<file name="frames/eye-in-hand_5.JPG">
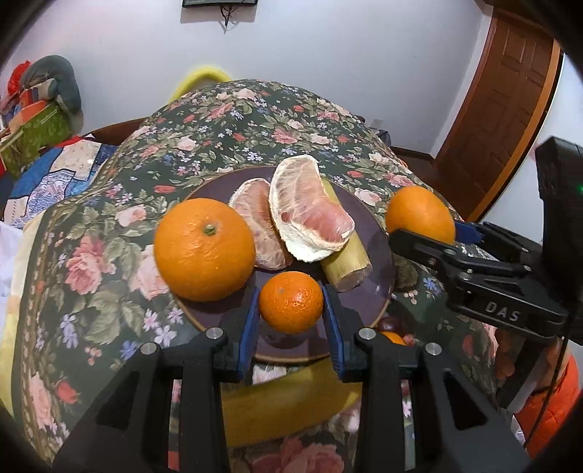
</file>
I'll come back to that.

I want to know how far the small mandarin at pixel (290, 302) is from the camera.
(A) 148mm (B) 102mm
(B)
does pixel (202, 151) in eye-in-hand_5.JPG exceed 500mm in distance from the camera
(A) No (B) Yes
(A)
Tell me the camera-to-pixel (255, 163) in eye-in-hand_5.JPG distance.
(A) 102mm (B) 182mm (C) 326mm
(C)
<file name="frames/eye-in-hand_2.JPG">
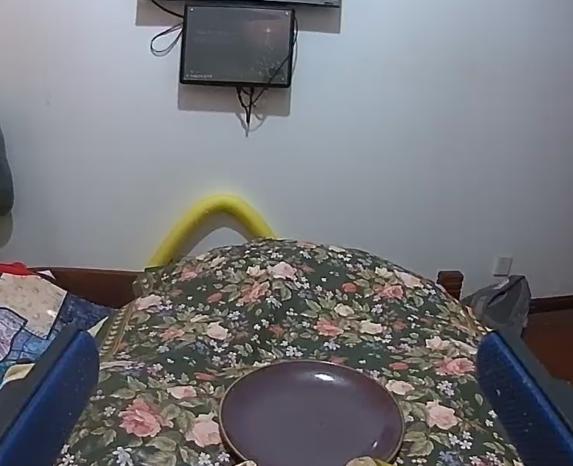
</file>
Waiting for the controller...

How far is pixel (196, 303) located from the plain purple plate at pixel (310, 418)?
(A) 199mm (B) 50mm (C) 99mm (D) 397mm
(D)
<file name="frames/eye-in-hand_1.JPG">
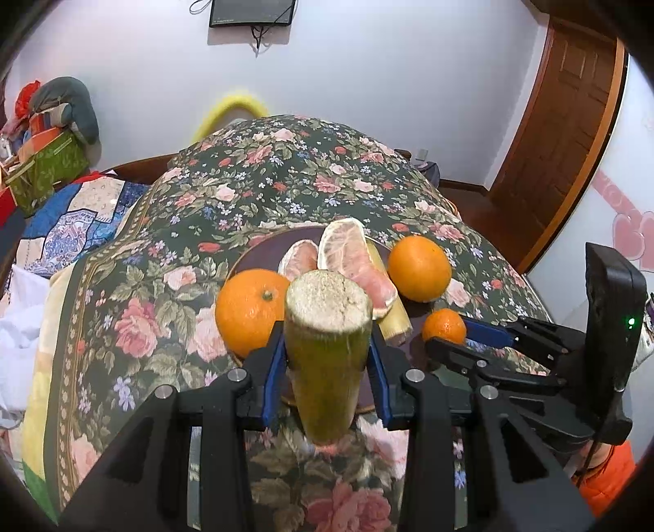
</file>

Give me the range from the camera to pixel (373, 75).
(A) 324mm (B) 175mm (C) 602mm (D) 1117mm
(D)
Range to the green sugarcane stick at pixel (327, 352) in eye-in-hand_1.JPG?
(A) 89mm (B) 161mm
(A)
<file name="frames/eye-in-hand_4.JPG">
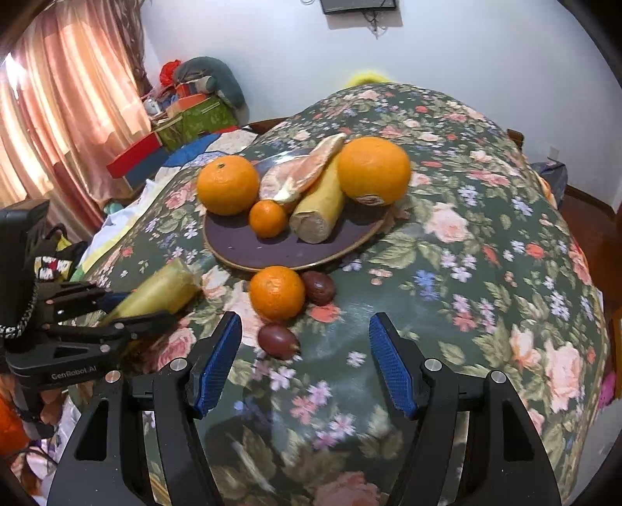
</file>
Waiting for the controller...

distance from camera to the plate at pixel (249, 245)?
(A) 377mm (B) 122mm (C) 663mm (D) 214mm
(D)
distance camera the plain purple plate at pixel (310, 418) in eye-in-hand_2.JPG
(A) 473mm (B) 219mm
(A)
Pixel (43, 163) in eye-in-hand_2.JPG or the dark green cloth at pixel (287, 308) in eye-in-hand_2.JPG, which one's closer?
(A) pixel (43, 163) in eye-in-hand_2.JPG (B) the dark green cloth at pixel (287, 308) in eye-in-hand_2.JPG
(B)
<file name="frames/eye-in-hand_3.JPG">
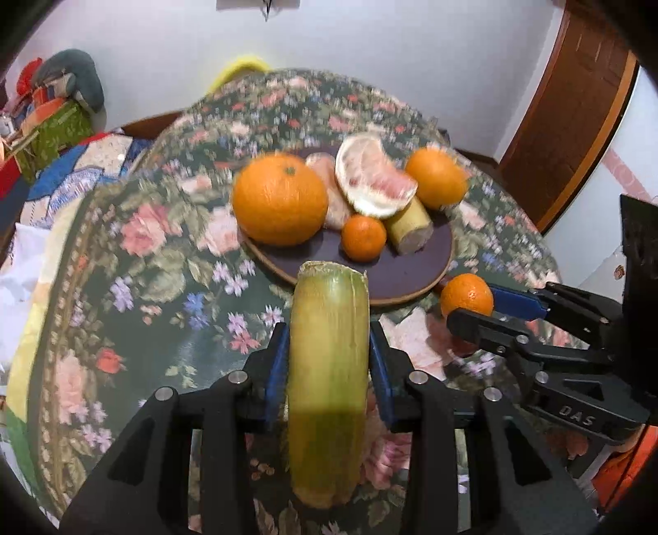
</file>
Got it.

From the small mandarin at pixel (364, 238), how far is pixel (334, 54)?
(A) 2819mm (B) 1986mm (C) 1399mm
(C)
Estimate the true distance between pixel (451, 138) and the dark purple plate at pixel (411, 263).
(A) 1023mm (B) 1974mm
(B)
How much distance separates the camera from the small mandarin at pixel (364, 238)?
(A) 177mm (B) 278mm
(A)
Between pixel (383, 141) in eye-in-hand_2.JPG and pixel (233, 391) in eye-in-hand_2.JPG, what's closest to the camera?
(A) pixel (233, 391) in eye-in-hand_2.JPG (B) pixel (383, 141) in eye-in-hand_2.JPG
(A)
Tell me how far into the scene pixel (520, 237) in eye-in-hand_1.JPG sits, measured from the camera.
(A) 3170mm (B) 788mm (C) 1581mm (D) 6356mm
(C)
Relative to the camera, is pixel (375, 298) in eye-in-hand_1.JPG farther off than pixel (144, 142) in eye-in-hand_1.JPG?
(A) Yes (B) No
(B)
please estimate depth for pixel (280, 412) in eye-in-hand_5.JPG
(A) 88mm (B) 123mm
(A)
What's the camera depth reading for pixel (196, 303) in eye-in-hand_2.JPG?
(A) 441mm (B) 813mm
(B)
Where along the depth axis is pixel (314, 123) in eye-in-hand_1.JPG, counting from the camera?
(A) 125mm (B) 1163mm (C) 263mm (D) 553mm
(D)
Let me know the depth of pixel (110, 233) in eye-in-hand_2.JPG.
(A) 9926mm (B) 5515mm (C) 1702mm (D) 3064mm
(C)
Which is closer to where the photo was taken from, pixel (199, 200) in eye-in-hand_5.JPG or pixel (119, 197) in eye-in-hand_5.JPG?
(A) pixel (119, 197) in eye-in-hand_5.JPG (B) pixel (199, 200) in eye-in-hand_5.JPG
(B)
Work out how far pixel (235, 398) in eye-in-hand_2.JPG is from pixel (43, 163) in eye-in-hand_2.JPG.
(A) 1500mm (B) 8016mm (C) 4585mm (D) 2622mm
(A)
